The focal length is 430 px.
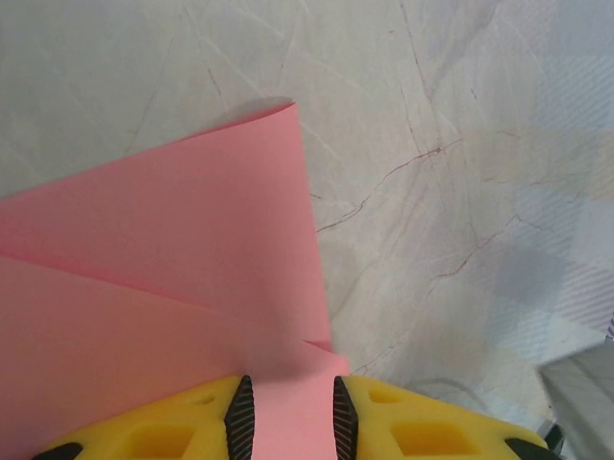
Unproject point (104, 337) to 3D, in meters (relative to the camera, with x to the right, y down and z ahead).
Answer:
(-0.033, 0.017, 0.066)

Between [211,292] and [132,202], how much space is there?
0.024 metres

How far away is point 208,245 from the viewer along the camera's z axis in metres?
0.076

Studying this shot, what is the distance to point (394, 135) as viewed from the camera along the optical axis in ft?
0.356

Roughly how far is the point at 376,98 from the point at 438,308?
0.087 meters

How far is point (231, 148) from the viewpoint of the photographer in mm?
75

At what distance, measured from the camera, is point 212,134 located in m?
0.071

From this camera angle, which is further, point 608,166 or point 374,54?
point 608,166

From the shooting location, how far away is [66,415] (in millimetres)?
65

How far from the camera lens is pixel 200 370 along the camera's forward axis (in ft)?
0.269

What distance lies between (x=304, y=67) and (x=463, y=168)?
3.10 inches

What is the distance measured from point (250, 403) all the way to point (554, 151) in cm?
18.5

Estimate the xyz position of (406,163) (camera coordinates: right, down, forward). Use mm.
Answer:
(27, -18, 116)

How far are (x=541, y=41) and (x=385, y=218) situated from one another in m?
0.102

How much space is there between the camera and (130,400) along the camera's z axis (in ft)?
0.237

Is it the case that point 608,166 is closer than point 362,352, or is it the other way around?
point 362,352

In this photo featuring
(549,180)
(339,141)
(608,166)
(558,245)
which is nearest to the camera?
(339,141)

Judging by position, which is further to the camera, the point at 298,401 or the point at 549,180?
the point at 549,180

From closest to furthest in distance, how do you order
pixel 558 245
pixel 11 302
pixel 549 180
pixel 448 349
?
pixel 11 302 < pixel 448 349 < pixel 549 180 < pixel 558 245

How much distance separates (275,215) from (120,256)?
0.032 m

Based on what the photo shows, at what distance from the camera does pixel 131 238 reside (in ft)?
0.215

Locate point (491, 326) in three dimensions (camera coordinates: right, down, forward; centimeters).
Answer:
(8.8, 4.6, 20.5)

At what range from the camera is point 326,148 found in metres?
0.092
